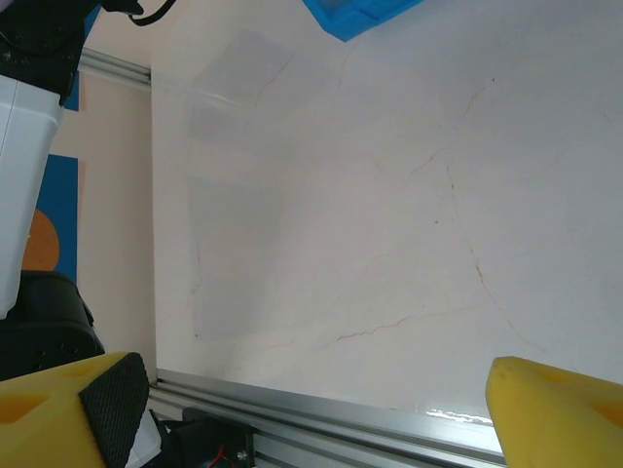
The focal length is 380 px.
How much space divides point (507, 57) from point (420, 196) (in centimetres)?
12.9

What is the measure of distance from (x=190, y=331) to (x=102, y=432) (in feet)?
2.06

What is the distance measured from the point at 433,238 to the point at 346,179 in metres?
0.12

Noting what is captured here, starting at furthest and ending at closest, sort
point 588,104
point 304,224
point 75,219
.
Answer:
point 75,219
point 304,224
point 588,104

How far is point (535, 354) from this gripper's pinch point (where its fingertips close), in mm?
247

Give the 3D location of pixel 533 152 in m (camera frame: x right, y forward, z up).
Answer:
(0.166, 0.280, 0.060)

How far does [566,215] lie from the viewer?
263 millimetres

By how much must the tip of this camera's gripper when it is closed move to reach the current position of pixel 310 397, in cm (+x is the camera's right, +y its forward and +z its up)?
(-0.1, 34.9, -15.6)

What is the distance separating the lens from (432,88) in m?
0.34

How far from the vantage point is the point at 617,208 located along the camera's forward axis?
0.24 metres

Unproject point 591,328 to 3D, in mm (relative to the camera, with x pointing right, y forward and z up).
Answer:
(186, 250, -62)

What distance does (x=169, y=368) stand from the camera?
723 millimetres

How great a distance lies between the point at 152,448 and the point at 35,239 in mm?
504

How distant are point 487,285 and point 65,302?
0.36 metres

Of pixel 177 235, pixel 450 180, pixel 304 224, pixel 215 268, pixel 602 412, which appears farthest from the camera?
pixel 177 235

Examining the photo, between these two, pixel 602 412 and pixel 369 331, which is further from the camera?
pixel 369 331

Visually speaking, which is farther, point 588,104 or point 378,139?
point 378,139

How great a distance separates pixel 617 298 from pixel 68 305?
0.42 m

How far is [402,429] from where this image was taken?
353mm

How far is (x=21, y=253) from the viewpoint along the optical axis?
0.918 ft

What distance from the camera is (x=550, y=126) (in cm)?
27.3

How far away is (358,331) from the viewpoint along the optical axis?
393 mm

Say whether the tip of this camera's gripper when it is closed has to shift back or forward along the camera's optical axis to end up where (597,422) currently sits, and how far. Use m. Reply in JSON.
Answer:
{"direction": "back", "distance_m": 0.033}

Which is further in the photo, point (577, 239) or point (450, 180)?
point (450, 180)

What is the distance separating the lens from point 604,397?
0.07 m

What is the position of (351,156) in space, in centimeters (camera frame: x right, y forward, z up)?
(4.5, 41.1, 8.3)

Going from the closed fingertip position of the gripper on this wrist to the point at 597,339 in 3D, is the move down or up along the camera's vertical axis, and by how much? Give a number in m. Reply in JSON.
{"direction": "down", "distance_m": 0.035}
